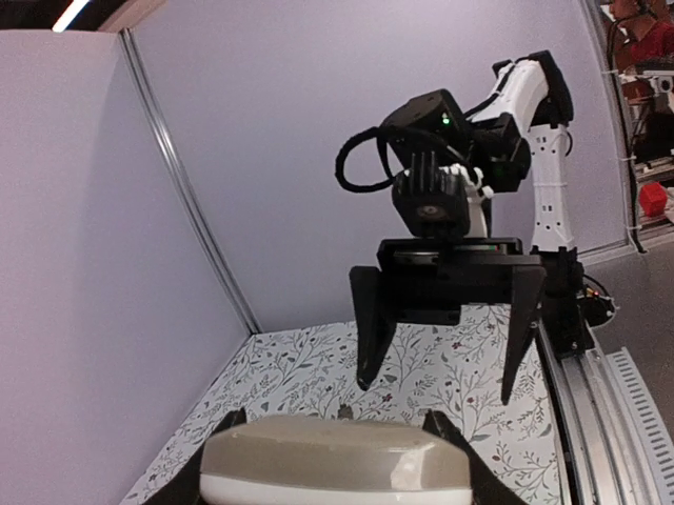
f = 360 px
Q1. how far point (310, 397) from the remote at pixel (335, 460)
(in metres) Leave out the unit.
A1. 0.64

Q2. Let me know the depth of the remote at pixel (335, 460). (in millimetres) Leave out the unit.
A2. 52

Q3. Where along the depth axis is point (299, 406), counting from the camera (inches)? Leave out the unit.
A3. 24

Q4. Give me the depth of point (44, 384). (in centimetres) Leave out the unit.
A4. 45

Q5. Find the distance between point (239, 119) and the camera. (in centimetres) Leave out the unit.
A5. 79

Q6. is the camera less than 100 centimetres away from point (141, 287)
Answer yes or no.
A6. yes

